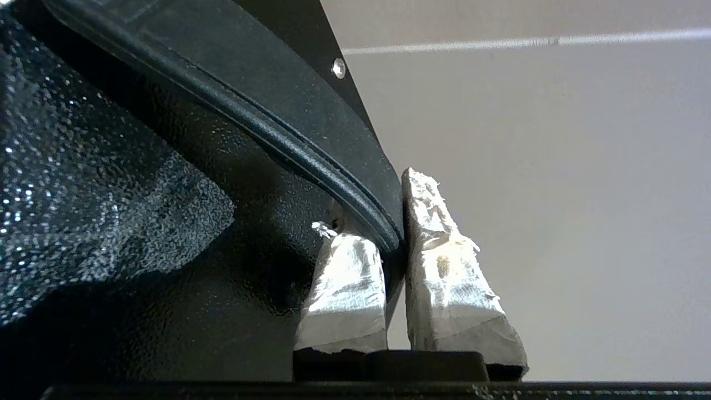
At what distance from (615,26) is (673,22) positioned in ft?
0.154

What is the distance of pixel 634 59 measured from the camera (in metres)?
0.371

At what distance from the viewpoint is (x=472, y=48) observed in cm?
45.8

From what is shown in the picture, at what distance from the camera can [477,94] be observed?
44.2 cm

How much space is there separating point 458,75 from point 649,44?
0.197 m

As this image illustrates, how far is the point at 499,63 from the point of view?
43.8cm

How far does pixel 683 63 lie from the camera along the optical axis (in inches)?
13.88

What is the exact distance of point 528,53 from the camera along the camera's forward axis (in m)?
0.424

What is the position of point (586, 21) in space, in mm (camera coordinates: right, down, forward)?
(242, -192, 369)

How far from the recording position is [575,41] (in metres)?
0.399

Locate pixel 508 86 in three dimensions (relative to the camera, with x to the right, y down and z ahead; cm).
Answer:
(18.4, -14.1, 42.7)

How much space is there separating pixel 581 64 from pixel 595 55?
15 millimetres

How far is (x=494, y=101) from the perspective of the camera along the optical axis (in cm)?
43.1

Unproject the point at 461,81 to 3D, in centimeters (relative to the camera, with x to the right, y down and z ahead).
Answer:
(13.5, -15.6, 45.6)

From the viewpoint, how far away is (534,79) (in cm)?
41.5
